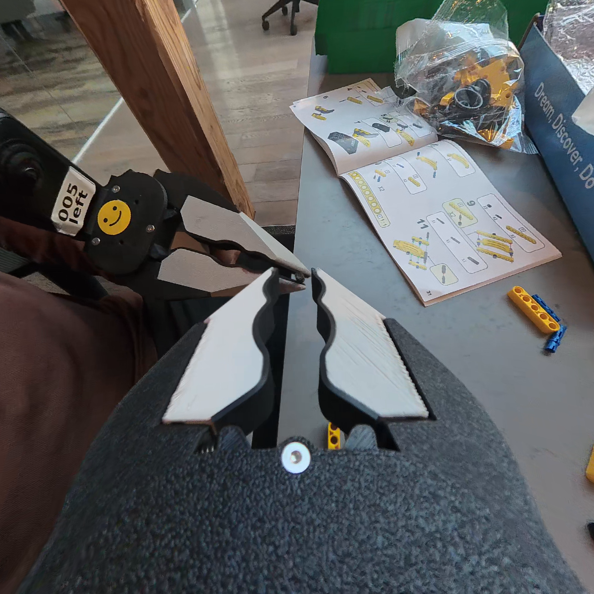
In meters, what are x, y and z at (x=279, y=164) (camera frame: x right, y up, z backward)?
(-0.101, 0.752, -1.421)

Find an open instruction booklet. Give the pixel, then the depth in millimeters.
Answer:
(436, 224), 242 millimeters

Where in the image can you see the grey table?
(429,336)

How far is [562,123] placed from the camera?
0.773 feet

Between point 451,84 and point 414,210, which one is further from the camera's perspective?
point 451,84

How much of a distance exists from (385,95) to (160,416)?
0.46 metres

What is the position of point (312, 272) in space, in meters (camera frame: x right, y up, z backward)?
(0.009, 0.014, -0.146)

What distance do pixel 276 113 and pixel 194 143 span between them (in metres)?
1.18

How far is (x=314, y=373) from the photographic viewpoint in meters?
0.20

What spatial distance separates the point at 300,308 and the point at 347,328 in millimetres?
133

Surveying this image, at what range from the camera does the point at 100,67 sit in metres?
2.68

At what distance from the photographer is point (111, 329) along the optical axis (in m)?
0.29

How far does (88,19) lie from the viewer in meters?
0.56

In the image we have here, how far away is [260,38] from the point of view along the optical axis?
2.37 metres

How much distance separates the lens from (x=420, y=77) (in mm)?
283

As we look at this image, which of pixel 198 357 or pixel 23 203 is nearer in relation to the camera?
pixel 198 357

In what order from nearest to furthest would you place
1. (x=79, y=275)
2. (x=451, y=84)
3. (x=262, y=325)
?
1. (x=262, y=325)
2. (x=451, y=84)
3. (x=79, y=275)

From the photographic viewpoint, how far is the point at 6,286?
0.750 feet

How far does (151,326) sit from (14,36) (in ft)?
17.07
